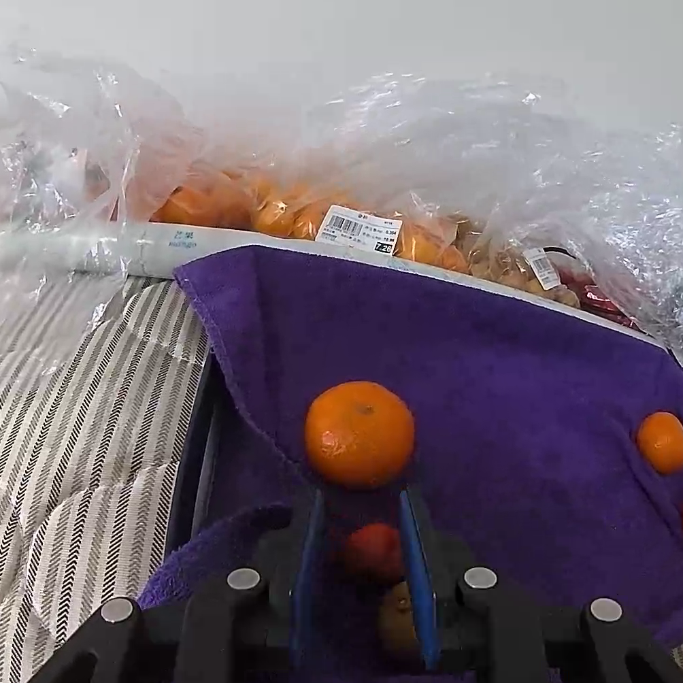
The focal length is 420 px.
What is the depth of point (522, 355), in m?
0.253
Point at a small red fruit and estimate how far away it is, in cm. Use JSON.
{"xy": [374, 554], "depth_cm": 12.2}
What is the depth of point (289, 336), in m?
0.201
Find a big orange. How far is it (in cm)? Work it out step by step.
Pixel: (360, 435)
Edges: (304, 434), (414, 434)
Size in pixels = 414 − 304 = 110 px
True size ≈ 4.0 cm
Distance from the camera = focal length × true size / size in pixels = 420 × 4.0 / 110 = 15.3 cm
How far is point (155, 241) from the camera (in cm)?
21.0
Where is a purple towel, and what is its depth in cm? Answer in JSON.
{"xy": [503, 384], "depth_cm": 23.1}
